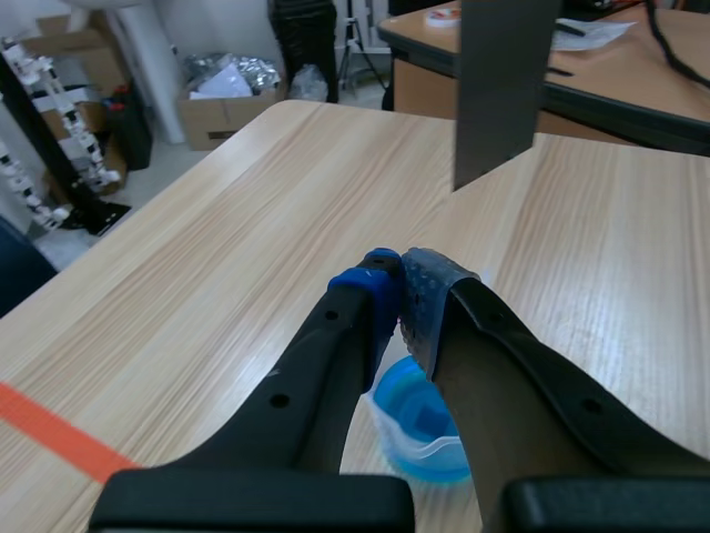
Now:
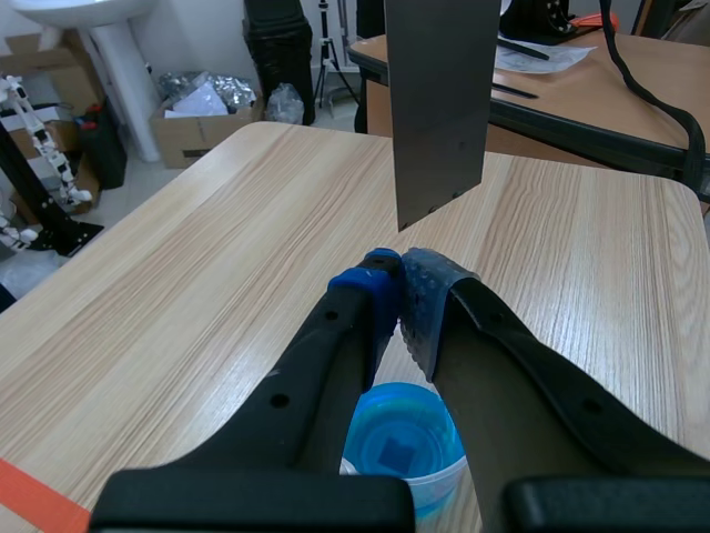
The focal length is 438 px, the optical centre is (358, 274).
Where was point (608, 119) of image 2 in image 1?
[647, 96]
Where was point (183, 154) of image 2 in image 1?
[208, 136]
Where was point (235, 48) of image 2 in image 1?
[259, 28]
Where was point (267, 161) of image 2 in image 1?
[298, 138]
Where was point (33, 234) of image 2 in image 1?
[65, 213]
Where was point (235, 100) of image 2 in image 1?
[259, 81]
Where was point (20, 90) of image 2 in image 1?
[52, 71]
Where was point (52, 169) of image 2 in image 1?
[82, 149]
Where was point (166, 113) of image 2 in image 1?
[191, 95]
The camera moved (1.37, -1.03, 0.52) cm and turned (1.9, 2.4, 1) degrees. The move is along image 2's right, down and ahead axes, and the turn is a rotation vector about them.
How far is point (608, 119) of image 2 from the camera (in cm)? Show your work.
In image 1: (647, 96)
Lens distortion: small
Corrected for the turn = (647, 96) rotated by (-1.9, -2.4, -1) degrees = (615, 112)
Shift in x = 615 - 608 = 7 px, too small to triangulate
Estimated depth ≈ 58.8 cm
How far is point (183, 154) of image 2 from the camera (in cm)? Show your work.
In image 1: (208, 136)
Lens distortion: small
Corrected for the turn = (208, 136) rotated by (-1.9, -2.4, -1) degrees = (186, 153)
Shift in x = 186 - 183 = 3 px, too small to triangulate
Estimated depth ≈ 212.5 cm
